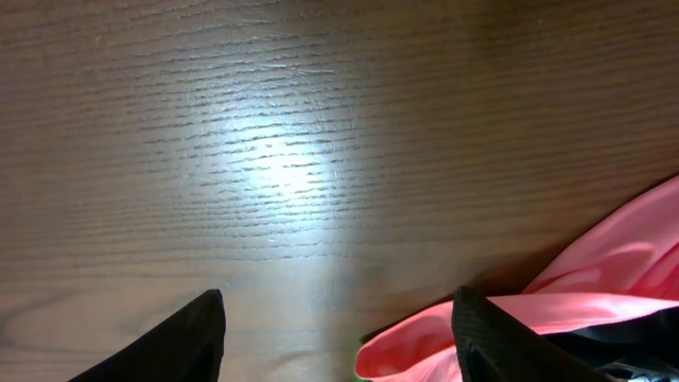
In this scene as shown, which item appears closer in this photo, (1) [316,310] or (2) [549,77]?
(2) [549,77]

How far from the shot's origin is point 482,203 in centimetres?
18.1

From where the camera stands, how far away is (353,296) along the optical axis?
0.737 ft

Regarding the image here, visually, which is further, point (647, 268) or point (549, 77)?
point (647, 268)

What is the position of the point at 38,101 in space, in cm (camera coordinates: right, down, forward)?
(-12.5, -3.7, 14.3)

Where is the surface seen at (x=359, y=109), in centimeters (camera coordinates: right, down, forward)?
(1.0, -3.4, 14.9)

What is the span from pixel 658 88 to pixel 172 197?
228mm

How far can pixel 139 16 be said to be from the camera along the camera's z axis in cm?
12.5

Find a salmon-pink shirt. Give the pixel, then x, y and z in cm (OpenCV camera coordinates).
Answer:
(605, 280), at (14.5, 4.9, 18.4)

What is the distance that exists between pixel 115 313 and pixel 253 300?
95 mm

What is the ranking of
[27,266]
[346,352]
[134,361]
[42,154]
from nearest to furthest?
[134,361] → [42,154] → [27,266] → [346,352]

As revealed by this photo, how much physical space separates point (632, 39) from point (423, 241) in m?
0.127

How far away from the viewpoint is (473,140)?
0.159 m

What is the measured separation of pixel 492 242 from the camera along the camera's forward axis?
0.652 feet

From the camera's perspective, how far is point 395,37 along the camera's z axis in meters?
0.132

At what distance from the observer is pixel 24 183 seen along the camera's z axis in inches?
6.55

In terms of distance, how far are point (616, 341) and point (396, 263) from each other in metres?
0.136

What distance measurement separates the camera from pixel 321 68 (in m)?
0.138
